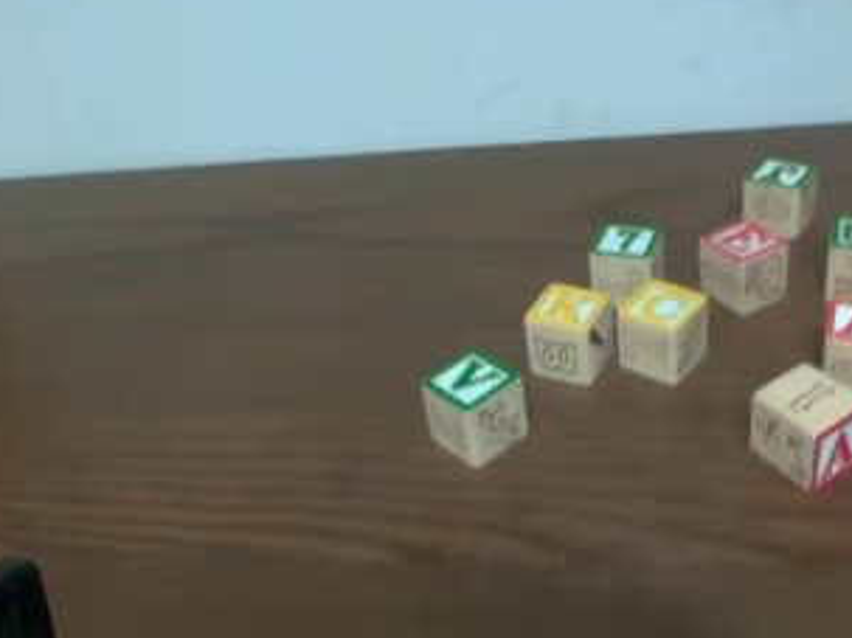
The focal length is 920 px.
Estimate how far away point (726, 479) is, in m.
0.345
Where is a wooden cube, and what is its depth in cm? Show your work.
Position in the image: (808, 414)
Edges: (779, 470), (836, 384)
Size in the image = √((836 - 779)² + (470 - 384)²) = 103 px
Physical size ≈ 3.8 cm
Distance = focal length · physical size / size in the image = 920 · 3.8 / 103 = 33.9 cm
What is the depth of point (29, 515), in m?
0.378
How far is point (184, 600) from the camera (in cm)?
33.0
